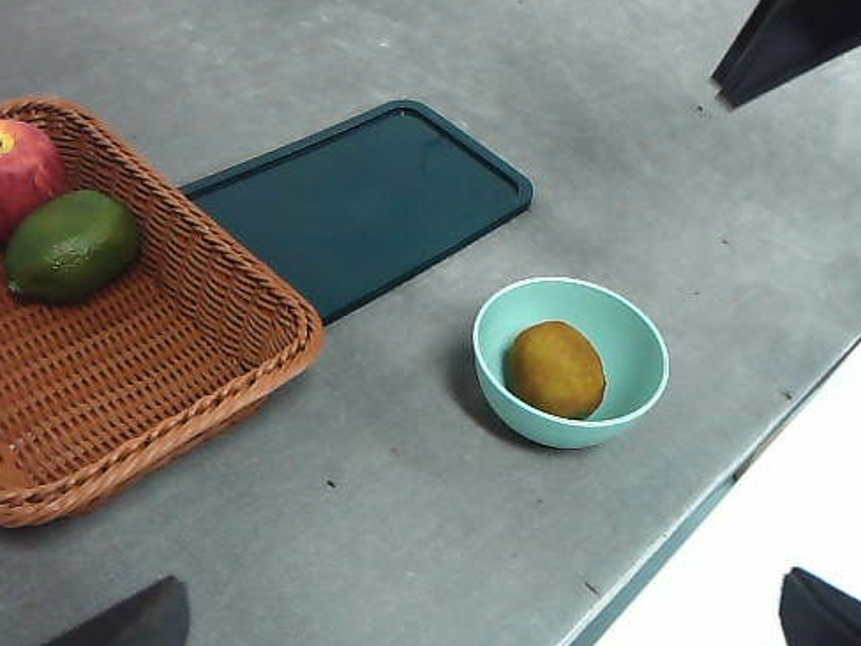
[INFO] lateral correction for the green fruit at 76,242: Left
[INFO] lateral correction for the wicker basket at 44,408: Left
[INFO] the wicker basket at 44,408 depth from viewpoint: 17.5 in
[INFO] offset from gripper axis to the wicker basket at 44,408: 9.7 in to the left and 3.5 in down
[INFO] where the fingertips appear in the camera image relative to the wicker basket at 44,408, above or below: Below
